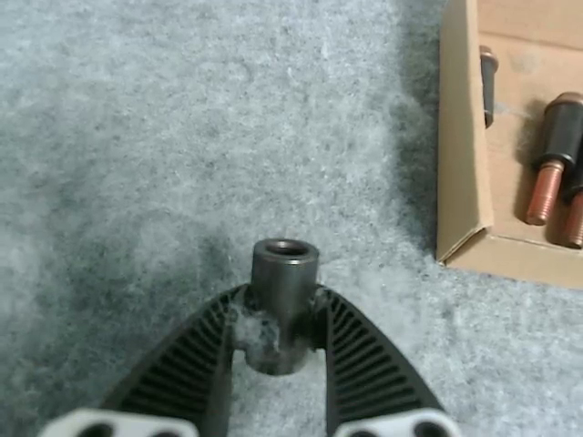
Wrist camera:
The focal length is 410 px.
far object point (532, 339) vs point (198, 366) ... Point (532, 339)
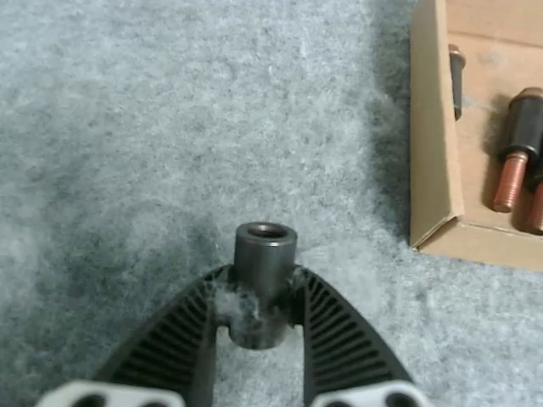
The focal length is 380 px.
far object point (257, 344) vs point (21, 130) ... Point (21, 130)
